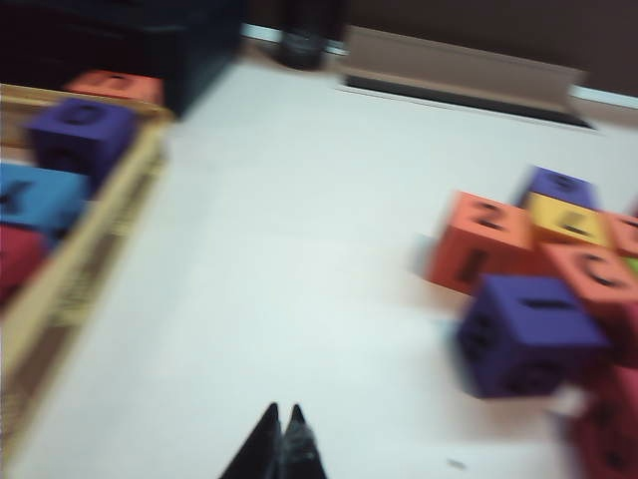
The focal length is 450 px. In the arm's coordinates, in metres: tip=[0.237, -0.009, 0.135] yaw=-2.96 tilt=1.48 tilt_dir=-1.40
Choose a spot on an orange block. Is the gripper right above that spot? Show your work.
Orange block: at (485, 239)
Going straight down, the gripper lands: below the picture
Offset right in the picture ≈ 0.119 m
Offset up in the picture ≈ 0.184 m
Picture right, in the arm's axes = (cos(yaw), sin(yaw)) = (cos(-2.96), sin(-2.96)) = (-0.984, -0.181)
Picture up, in the arm's axes = (-sin(yaw), cos(yaw)) = (0.181, -0.984)
Move = offset right · picture right + offset up · picture up = 0.119 · (-0.984, -0.181) + 0.184 · (0.181, -0.984) = (-0.084, -0.203) m
New position = tip + move = (0.237, -0.009) + (-0.084, -0.203) = (0.153, -0.212) m
Length of the move = √((-0.084)² + (-0.203)²) = 0.220 m
Lined up (within 0.02 m)? 0.220 ≥ 0.02, so no
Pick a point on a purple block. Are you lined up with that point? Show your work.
Purple block: at (528, 336)
Going straight down, the gripper lands: below the picture
Offset right in the picture ≈ 0.119 m
Offset up in the picture ≈ 0.103 m
Picture right, in the arm's axes = (cos(yaw), sin(yaw)) = (cos(-2.96), sin(-2.96)) = (-0.984, -0.181)
Picture up, in the arm's axes = (-sin(yaw), cos(yaw)) = (0.181, -0.984)
Move = offset right · picture right + offset up · picture up = 0.119 · (-0.984, -0.181) + 0.103 · (0.181, -0.984) = (-0.098, -0.123) m
New position = tip + move = (0.237, -0.009) + (-0.098, -0.123) = (0.139, -0.132) m
Length of the move = √((-0.098)² + (-0.123)²) = 0.157 m
Lined up (within 0.02 m)? 0.157 ≥ 0.02, so no
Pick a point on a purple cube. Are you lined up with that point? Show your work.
Purple cube: at (572, 190)
Going straight down, the gripper lands: below the picture
Offset right in the picture ≈ 0.214 m
Offset up in the picture ≈ 0.271 m
Picture right, in the arm's axes = (cos(yaw), sin(yaw)) = (cos(-2.96), sin(-2.96)) = (-0.984, -0.181)
Picture up, in the arm's axes = (-sin(yaw), cos(yaw)) = (0.181, -0.984)
Move = offset right · picture right + offset up · picture up = 0.214 · (-0.984, -0.181) + 0.271 · (0.181, -0.984) = (-0.162, -0.305) m
New position = tip + move = (0.237, -0.009) + (-0.162, -0.305) = (0.075, -0.314) m
Length of the move = √((-0.162)² + (-0.305)²) = 0.345 m
Lined up (within 0.02 m)? 0.345 ≥ 0.02, so no
